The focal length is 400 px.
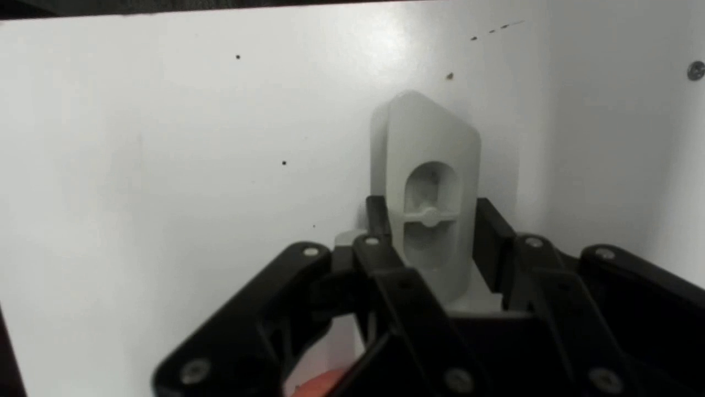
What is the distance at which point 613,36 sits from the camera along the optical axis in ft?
0.547

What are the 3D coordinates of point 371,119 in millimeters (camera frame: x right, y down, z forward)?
(7, -33, 166)

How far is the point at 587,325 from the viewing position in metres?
0.083

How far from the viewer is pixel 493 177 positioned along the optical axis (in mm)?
177

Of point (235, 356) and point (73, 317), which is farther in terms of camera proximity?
point (73, 317)

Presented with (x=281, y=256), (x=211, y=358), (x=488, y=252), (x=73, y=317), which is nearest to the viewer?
(x=211, y=358)

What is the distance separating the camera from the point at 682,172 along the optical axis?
18.3 cm

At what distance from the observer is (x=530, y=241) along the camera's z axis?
5.01 inches

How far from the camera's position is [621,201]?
0.184 metres

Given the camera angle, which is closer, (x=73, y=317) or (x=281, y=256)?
(x=281, y=256)

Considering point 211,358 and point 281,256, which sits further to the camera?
point 281,256

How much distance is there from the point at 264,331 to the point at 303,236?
88 mm

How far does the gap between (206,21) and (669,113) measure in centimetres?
19.6

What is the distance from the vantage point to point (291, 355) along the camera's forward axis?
0.343 ft

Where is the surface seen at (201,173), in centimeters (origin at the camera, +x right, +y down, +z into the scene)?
(-6.3, -1.1, 16.6)

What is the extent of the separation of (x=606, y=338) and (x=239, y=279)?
0.463 ft

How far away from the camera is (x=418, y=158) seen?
15.3cm

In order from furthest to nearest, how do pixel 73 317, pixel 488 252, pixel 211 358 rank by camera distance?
pixel 73 317
pixel 488 252
pixel 211 358

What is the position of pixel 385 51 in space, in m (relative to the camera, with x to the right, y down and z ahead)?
(0.012, -0.059, 0.161)

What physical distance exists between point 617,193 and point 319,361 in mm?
157

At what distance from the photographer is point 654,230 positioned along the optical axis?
189mm

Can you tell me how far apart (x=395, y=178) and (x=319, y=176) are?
0.114ft

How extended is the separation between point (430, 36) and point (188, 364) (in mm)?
142
